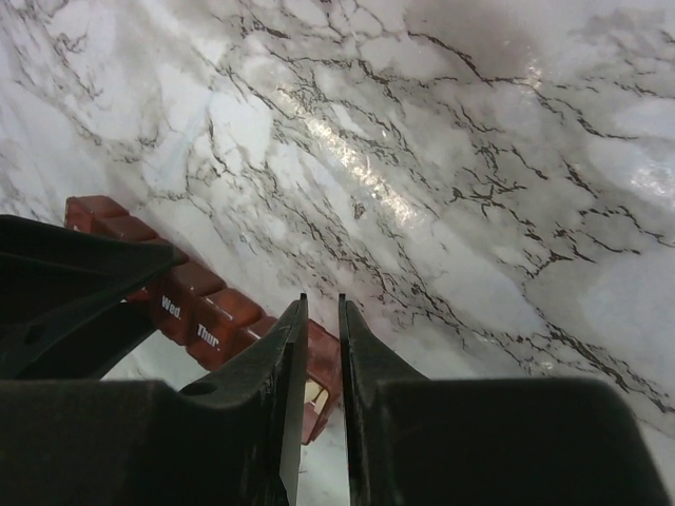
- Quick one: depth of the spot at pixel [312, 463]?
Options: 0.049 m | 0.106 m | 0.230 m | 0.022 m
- 0.230 m
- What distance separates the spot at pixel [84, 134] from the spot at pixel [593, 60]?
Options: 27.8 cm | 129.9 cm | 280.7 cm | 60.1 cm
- 27.8 cm
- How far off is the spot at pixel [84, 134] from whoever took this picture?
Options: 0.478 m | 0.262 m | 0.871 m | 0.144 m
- 0.262 m
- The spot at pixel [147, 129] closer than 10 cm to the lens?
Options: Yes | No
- No
